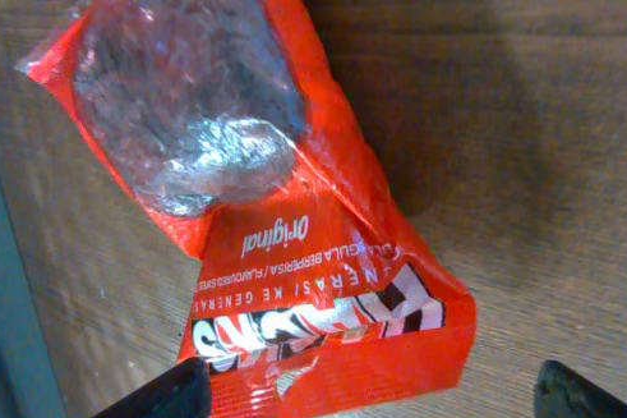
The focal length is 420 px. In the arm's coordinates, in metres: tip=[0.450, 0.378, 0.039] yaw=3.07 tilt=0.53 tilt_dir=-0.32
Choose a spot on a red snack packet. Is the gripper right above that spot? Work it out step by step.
Red snack packet: pixel (330, 330)
Spot straight below the gripper: (369, 381)
Gap right in the image ~ -0.014 m
Gap up in the image ~ 0.006 m
Image right, in the arm's axes = (cos(yaw), sin(yaw)) = (cos(3.07), sin(3.07)) = (-0.997, 0.072)
Image up, in the arm's axes = (-sin(yaw), cos(yaw)) = (-0.072, -0.997)
Move = gap right * image right + gap up * image up = -0.014 * (-0.997, 0.072) + 0.006 * (-0.072, -0.997) = (0.014, -0.007) m
New position = tip + move = (0.450, 0.378) + (0.014, -0.007) = (0.464, 0.371) m
Distance to move = sqrt(0.014**2 + (-0.007)**2) = 0.016 m
Lined up (within 0.02 m)? 0.016 < 0.02, so yes
